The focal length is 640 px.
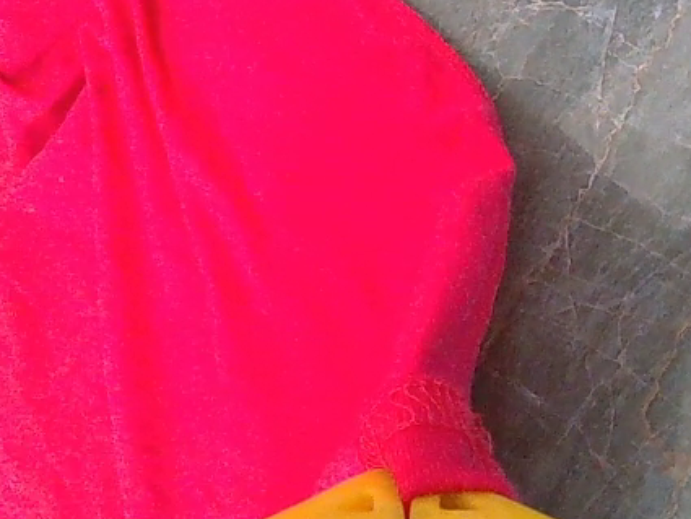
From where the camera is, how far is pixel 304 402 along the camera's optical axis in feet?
0.850

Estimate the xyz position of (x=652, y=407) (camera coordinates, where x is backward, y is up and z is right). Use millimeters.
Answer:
(-191, -47, 97)

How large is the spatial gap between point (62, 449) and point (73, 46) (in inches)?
8.77

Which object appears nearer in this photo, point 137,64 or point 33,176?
point 137,64

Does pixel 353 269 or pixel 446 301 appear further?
pixel 353 269

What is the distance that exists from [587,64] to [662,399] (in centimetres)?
10.7

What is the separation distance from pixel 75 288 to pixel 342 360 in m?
0.173

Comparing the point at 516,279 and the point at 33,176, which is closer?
the point at 516,279

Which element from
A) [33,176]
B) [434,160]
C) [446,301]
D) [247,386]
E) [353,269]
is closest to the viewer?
[446,301]

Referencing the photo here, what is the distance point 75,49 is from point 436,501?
292mm

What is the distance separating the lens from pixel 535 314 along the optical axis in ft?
0.688

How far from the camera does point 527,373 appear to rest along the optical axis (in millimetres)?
214

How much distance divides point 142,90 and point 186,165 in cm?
4.2

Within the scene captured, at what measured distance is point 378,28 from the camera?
221 mm

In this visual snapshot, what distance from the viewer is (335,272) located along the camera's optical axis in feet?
0.808

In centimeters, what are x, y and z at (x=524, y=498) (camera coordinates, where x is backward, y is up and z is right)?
(-22.1, -8.6, 6.4)

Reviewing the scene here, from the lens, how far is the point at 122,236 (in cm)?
30.7

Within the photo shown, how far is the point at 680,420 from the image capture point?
186 millimetres

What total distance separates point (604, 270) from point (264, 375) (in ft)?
0.474

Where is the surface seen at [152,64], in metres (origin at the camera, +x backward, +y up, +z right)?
(-0.280, 0.083, -0.082)

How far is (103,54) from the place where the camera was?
0.983 feet

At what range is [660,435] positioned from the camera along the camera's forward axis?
19.0cm

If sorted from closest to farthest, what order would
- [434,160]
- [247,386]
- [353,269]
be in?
[434,160]
[353,269]
[247,386]
